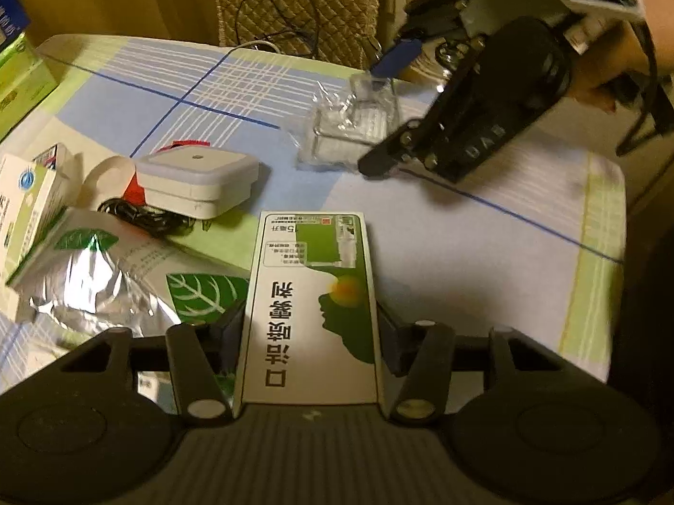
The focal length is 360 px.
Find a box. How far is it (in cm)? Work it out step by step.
Position in the image: (309, 334)
Opposite edges: (246, 313), (375, 303)
Span in pixels = √((375 − 246)² + (313 − 303)²) = 129 px
True span ≈ 5.1 cm
Depth = focal length × true span ÷ span in pixels = 360 × 5.1 ÷ 129 = 14.2 cm
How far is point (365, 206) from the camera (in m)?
0.226
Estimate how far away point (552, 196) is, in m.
0.212
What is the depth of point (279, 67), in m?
0.311
